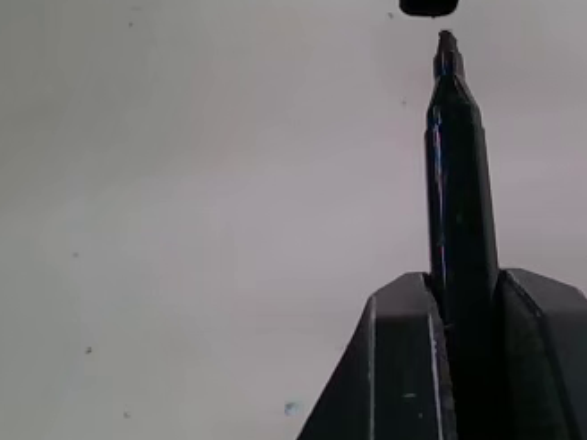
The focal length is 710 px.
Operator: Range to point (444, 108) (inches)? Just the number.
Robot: 4.1
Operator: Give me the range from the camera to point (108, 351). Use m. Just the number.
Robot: 0.208
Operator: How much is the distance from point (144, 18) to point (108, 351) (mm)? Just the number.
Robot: 132
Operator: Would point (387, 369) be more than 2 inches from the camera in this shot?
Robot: Yes.
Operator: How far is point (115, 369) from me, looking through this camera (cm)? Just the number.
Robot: 20.5
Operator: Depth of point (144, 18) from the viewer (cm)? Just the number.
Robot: 27.5
